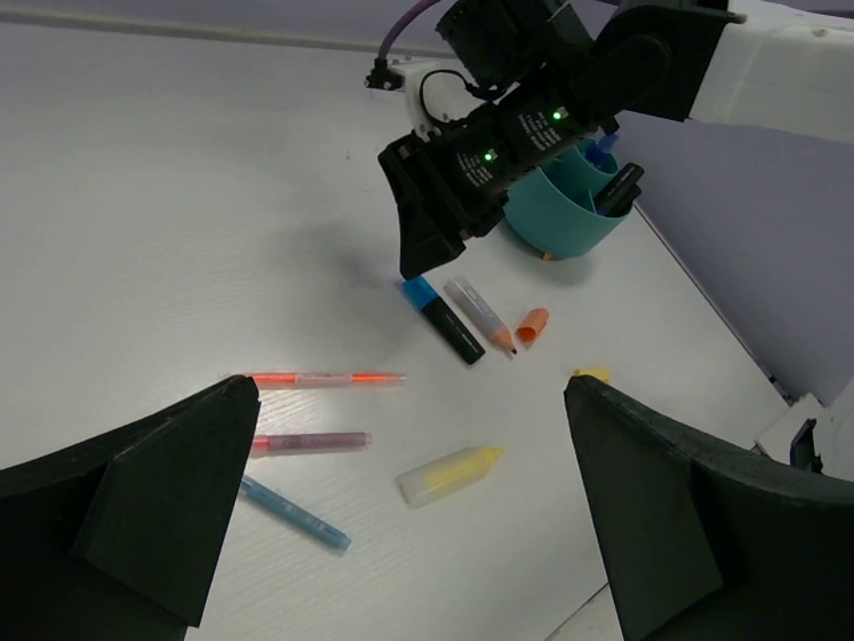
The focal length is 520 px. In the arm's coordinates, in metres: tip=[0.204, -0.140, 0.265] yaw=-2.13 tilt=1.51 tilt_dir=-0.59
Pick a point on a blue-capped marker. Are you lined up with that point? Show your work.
Blue-capped marker: pixel (419, 293)
Spot straight below the gripper: (262, 559)
Error right in the image ~ 0.104 m
Error up in the image ~ 0.248 m
Image right, in the arm's axes = (cos(yaw), sin(yaw)) = (cos(-2.13), sin(-2.13)) = (-0.531, -0.848)
Image up, in the arm's axes = (-sin(yaw), cos(yaw)) = (0.848, -0.531)
Move = error right * image right + error up * image up = 0.104 * (-0.531, -0.848) + 0.248 * (0.848, -0.531) = (0.155, -0.220) m
Target = tip + move = (0.204, -0.140) + (0.155, -0.220) = (0.359, -0.360) m
Length of the move = sqrt(0.155**2 + (-0.220)**2) = 0.269 m
Lined up (within 0.02 m)? 0.269 >= 0.02, so no
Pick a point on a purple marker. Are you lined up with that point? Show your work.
Purple marker: pixel (336, 440)
Spot straight below the gripper: (262, 559)
Error right in the image ~ 0.041 m
Error up in the image ~ 0.089 m
Image right, in the arm's axes = (cos(yaw), sin(yaw)) = (cos(-2.13), sin(-2.13)) = (-0.531, -0.848)
Image up, in the arm's axes = (-sin(yaw), cos(yaw)) = (0.848, -0.531)
Move = error right * image right + error up * image up = 0.041 * (-0.531, -0.848) + 0.089 * (0.848, -0.531) = (0.054, -0.082) m
Target = tip + move = (0.204, -0.140) + (0.054, -0.082) = (0.258, -0.222) m
Length of the move = sqrt(0.054**2 + (-0.082)**2) = 0.098 m
Lined up (within 0.02 m)? 0.098 >= 0.02, so no
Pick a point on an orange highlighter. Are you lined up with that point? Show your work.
Orange highlighter: pixel (463, 294)
Spot straight below the gripper: (262, 559)
Error right in the image ~ 0.158 m
Error up in the image ~ 0.271 m
Image right, in the arm's axes = (cos(yaw), sin(yaw)) = (cos(-2.13), sin(-2.13)) = (-0.531, -0.848)
Image up, in the arm's axes = (-sin(yaw), cos(yaw)) = (0.848, -0.531)
Move = error right * image right + error up * image up = 0.158 * (-0.531, -0.848) + 0.271 * (0.848, -0.531) = (0.146, -0.278) m
Target = tip + move = (0.204, -0.140) + (0.146, -0.278) = (0.350, -0.418) m
Length of the move = sqrt(0.146**2 + (-0.278)**2) = 0.314 m
Lined up (within 0.02 m)? 0.314 >= 0.02, so no
